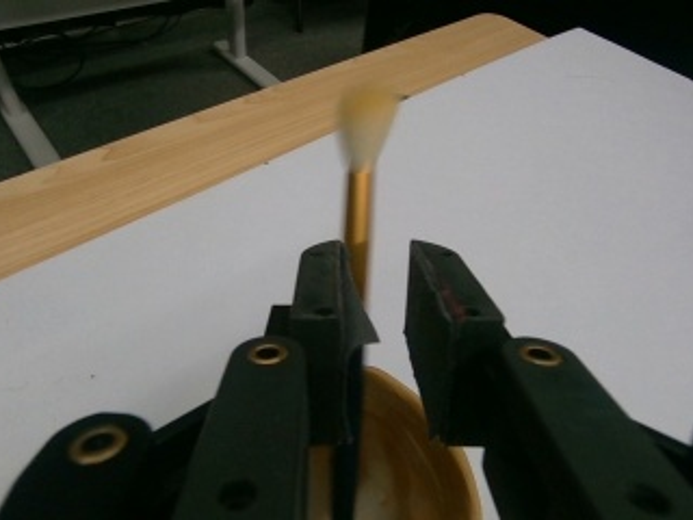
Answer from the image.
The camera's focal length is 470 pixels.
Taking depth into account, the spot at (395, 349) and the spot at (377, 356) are 10mm apart.
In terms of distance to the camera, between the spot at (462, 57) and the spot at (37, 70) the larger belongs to the spot at (37, 70).
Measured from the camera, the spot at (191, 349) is 211mm away.
